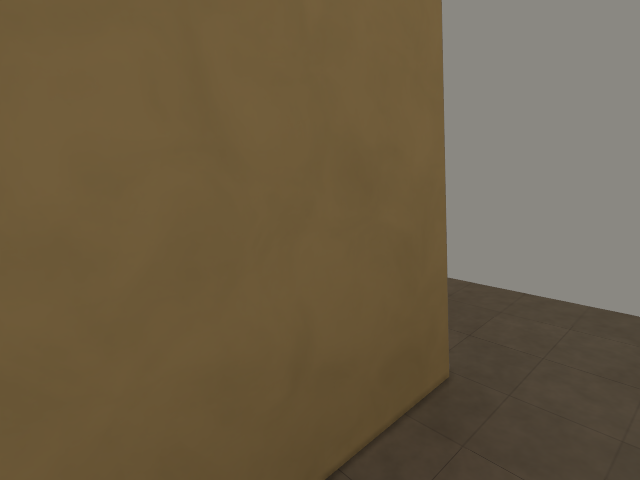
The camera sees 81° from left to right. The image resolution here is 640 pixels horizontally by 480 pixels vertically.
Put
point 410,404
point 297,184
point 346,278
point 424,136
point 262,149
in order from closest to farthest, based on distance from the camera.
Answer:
point 262,149
point 297,184
point 346,278
point 424,136
point 410,404

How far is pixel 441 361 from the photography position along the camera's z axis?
7.350ft

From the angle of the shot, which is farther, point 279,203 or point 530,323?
point 530,323

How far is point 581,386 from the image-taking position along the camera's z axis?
211.7cm

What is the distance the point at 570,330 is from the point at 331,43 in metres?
2.58

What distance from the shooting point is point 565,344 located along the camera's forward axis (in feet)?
8.34

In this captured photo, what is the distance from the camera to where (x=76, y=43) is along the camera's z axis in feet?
3.01

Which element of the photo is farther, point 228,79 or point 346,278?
point 346,278

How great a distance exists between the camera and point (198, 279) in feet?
3.90

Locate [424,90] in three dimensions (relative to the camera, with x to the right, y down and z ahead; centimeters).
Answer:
(51.0, -73.0, 184.2)

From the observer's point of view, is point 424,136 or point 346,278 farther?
point 424,136

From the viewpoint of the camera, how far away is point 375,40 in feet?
5.20

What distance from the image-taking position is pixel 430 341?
2135mm

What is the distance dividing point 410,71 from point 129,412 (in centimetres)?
174.3

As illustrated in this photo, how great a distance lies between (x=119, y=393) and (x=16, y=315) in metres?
0.34

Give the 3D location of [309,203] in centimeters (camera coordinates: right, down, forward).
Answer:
(-4.0, -14.0, 144.9)

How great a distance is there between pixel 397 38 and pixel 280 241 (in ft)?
3.49

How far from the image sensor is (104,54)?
95.8 centimetres

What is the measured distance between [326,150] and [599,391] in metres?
2.00

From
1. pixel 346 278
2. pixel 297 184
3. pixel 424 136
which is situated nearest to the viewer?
pixel 297 184

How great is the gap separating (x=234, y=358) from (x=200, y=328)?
0.593ft

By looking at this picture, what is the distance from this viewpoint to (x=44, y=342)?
3.091ft

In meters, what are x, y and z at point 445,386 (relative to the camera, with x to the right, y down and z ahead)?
(0.743, 0.867, 2.233)
